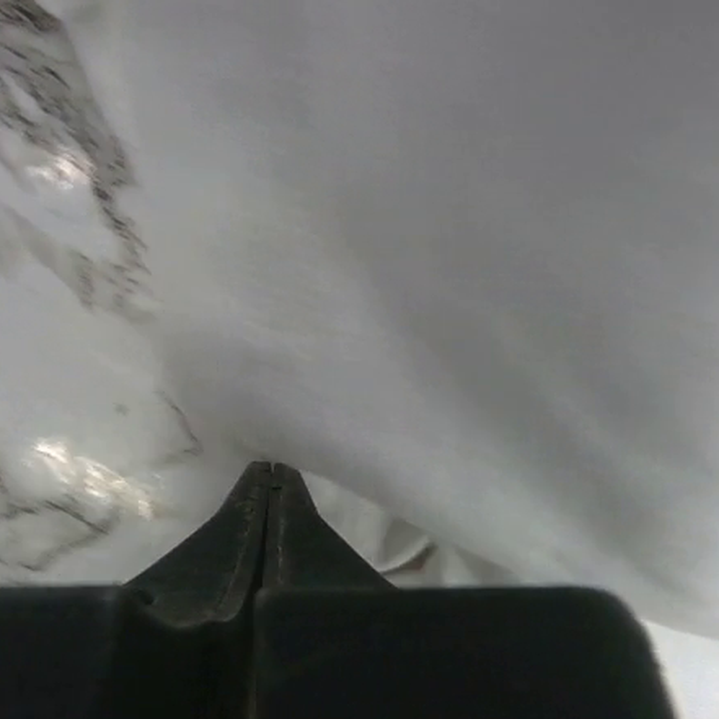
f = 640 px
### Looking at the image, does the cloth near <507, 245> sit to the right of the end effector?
Yep.

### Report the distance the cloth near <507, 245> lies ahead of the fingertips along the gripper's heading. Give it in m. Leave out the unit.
0.042

